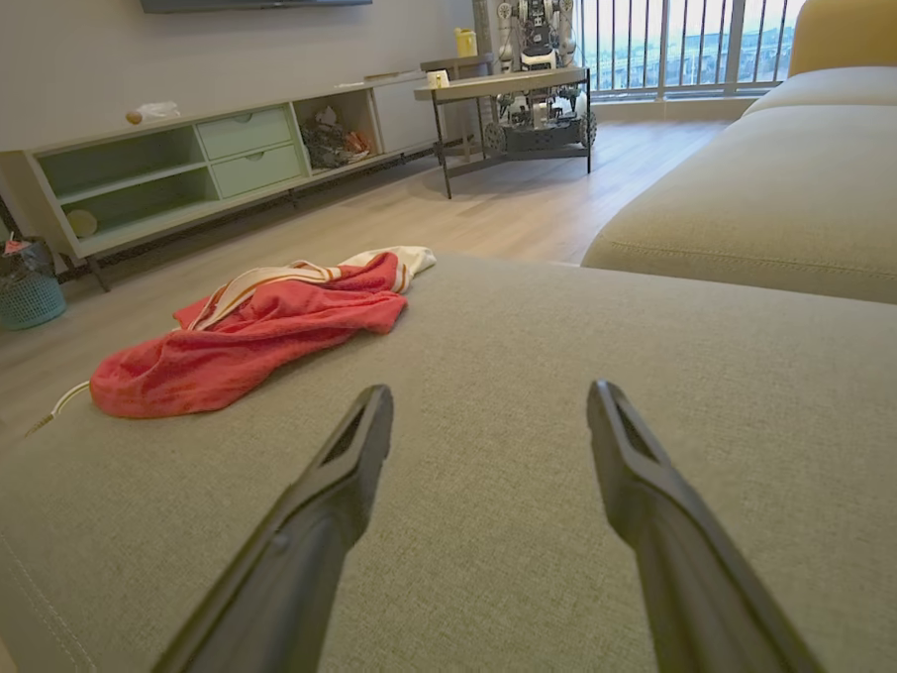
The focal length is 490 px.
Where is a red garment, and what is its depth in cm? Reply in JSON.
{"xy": [188, 372], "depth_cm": 35.9}
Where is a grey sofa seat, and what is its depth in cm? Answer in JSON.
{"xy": [883, 433], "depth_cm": 23.9}
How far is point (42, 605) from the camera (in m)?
0.259
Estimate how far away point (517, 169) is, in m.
2.666
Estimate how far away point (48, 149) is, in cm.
159.4
